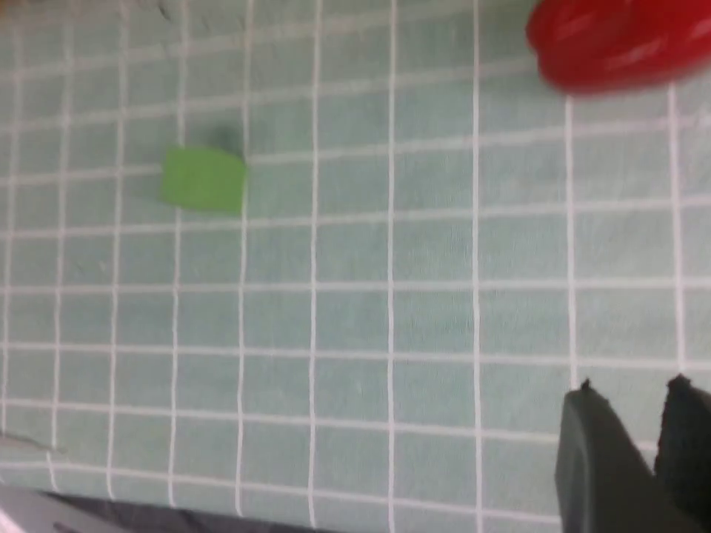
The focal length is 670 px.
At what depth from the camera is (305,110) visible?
40.7 centimetres

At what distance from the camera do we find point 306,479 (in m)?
0.39

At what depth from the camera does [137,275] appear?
445 mm

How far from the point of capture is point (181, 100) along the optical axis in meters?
0.44

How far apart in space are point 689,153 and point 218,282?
0.27 metres

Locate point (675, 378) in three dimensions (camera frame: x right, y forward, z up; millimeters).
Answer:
(152, 316, -53)

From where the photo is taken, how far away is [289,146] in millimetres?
409

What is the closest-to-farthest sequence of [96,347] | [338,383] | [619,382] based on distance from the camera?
[619,382] → [338,383] → [96,347]

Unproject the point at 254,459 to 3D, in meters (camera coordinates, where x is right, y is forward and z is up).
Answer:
(-0.060, 0.402, -0.116)

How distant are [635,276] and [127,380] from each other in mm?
315

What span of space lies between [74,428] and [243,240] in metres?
0.18

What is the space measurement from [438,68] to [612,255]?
0.14 m

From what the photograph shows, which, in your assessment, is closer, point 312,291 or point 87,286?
point 312,291

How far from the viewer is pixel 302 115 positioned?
1.337 feet

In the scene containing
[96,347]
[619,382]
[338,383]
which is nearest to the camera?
[619,382]

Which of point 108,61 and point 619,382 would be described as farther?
point 108,61

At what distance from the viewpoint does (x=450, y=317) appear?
1.185 feet

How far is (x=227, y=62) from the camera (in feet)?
1.42

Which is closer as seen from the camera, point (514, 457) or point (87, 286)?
point (514, 457)

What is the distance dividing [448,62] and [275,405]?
8.70 inches

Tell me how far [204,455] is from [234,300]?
0.10 meters

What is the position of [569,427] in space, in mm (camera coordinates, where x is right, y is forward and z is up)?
(31, 97, -24)

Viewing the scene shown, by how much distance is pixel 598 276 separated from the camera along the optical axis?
333mm
